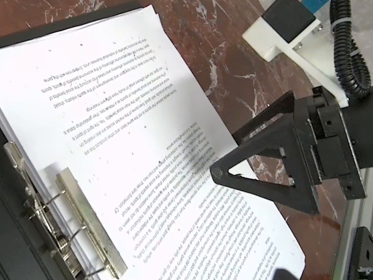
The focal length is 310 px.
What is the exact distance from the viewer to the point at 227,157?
27.4cm

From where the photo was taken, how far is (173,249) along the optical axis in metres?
0.255

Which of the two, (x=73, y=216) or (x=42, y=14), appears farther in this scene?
(x=42, y=14)

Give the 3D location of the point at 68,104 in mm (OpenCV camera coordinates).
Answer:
(-90, -25, 223)

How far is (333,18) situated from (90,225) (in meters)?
0.218

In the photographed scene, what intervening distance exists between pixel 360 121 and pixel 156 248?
172 mm

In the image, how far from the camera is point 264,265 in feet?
1.092

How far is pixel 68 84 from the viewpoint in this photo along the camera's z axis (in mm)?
228

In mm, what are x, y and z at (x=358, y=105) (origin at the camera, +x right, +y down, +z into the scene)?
(121, -26, 266)

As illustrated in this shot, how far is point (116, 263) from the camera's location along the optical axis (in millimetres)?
195

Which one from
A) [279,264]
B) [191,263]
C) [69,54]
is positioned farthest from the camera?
[279,264]

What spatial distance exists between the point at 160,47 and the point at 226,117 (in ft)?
0.375

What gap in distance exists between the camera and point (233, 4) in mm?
522

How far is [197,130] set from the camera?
32.6cm

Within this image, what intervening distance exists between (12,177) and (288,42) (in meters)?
0.223

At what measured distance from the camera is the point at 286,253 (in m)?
0.366

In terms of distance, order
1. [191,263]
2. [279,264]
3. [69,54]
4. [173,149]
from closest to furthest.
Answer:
[69,54], [191,263], [173,149], [279,264]

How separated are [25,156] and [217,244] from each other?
18.3cm

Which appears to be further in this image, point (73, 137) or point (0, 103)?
point (73, 137)

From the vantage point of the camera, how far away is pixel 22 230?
17.6 cm

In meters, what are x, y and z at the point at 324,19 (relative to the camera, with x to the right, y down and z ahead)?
(0.104, -0.090, 0.271)

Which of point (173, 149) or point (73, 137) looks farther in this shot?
point (173, 149)

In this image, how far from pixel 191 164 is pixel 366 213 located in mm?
384
